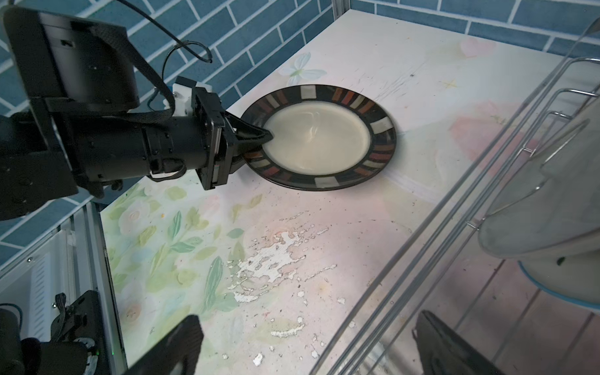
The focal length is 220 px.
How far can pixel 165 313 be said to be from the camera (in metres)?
0.301

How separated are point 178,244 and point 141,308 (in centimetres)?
9.2

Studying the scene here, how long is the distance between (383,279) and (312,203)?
13.1cm

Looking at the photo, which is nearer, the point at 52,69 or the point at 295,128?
the point at 52,69

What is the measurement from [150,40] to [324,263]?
465 millimetres

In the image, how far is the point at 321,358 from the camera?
223mm

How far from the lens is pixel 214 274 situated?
0.309 metres

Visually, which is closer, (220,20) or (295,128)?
(295,128)

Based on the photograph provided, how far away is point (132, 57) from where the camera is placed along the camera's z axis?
0.176 m

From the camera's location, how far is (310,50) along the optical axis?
0.524 m

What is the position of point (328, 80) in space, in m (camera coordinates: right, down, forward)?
(0.058, -0.198, 0.451)

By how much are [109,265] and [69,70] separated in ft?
1.087

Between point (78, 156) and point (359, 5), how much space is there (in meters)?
0.650

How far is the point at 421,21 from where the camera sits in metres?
0.479

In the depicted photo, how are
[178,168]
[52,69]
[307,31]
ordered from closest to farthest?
[52,69]
[178,168]
[307,31]

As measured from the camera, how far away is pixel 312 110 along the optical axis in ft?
1.210

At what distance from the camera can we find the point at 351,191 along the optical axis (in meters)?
0.311

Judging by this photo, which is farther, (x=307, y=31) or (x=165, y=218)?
(x=307, y=31)

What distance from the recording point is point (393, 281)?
0.240 metres

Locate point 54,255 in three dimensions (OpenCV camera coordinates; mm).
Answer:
(-465, 121, 425)

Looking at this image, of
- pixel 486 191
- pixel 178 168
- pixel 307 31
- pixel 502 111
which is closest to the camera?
pixel 178 168

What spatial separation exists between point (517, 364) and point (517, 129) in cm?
25.9

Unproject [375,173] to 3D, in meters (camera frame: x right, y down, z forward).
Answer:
(0.097, -0.016, 0.283)
